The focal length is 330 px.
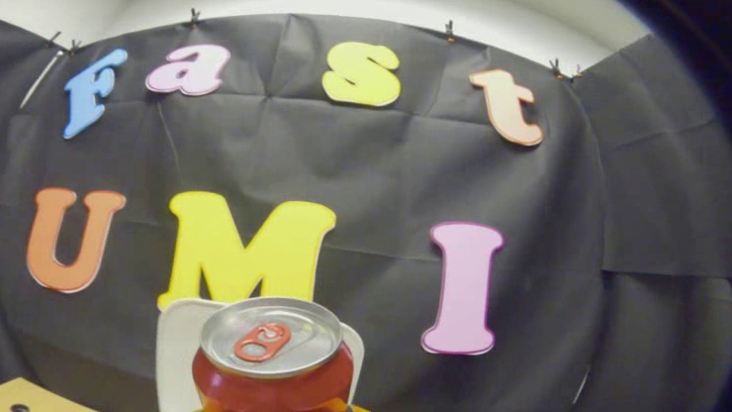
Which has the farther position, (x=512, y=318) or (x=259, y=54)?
(x=259, y=54)

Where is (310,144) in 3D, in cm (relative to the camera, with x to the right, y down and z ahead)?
(-11.6, -15.8, 68.5)

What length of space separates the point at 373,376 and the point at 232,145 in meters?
0.640

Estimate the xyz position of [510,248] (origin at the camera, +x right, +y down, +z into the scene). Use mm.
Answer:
(326, 84, 643)

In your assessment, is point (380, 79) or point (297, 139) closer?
point (297, 139)

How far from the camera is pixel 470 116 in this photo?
0.747 metres

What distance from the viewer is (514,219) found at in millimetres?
663

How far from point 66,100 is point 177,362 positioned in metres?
0.999

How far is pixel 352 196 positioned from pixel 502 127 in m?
0.450

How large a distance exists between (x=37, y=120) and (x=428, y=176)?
1.161 meters

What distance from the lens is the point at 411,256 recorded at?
0.629 m

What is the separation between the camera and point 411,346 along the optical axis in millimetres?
570

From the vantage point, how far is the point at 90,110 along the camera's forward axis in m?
0.604

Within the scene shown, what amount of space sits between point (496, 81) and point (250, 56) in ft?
2.189

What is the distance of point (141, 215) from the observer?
1.883 ft

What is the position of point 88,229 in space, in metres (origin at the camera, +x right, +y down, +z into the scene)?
(-0.640, 0.024, 0.530)

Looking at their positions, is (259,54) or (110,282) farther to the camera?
(259,54)

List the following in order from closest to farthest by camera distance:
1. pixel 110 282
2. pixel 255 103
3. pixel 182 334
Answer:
pixel 182 334, pixel 110 282, pixel 255 103

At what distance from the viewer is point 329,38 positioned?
787mm

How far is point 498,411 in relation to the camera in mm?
557

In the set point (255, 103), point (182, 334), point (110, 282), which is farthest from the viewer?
point (255, 103)

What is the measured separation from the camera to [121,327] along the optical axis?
0.483m

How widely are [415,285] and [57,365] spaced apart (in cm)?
91.1
